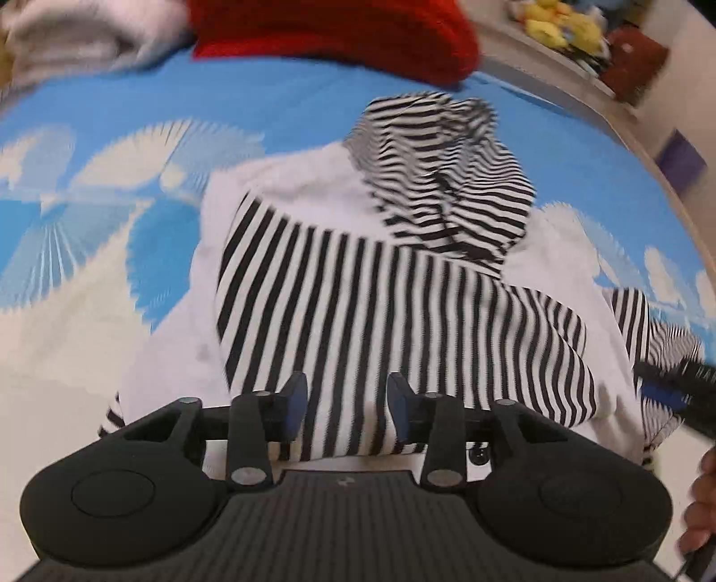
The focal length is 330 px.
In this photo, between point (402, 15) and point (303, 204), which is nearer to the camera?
point (303, 204)

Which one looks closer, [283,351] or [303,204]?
[283,351]

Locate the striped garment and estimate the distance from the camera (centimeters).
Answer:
(402, 305), 27.7 centimeters

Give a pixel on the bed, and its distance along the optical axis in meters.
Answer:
(268, 103), 0.418 meters

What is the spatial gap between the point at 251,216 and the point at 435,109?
0.989ft

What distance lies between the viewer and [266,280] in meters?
0.261

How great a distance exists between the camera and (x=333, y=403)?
0.224 metres

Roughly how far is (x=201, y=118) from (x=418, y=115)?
29.4 centimetres

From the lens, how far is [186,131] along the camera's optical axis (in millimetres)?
359

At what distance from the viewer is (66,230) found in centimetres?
25.5

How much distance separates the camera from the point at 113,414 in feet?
0.589

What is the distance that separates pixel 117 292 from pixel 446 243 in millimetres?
312

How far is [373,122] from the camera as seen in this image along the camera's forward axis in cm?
41.1

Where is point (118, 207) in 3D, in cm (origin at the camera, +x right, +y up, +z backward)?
(-24.3, 9.8, -28.2)

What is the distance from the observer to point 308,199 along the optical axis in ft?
1.035

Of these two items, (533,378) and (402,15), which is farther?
(402,15)

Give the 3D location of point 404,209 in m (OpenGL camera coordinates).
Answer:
(0.056, 0.092, -0.332)

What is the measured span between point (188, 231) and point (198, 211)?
0.083 ft

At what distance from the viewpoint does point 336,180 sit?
32.2cm
